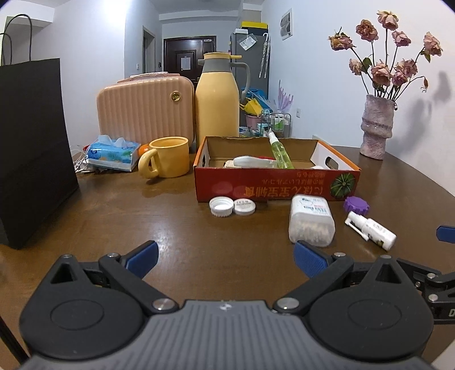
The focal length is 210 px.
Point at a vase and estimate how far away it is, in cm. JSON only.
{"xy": [380, 109], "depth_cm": 57.8}
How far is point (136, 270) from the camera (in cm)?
10.5
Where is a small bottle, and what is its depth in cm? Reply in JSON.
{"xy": [368, 229], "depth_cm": 28.3}
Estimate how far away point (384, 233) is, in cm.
26.0
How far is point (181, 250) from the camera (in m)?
0.28
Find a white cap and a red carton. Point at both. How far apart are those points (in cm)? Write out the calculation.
White cap: at (221, 206), depth ≈ 35.8 cm
Red carton: at (256, 184), depth ≈ 37.2 cm
Gap in the image plane ≈ 7.1 cm
Depth gap = 37.2 - 35.8 = 1.4 cm
Total distance = √(gap in the image plane² + depth gap²) = √(7.1² + 1.4²) = 7.2 cm
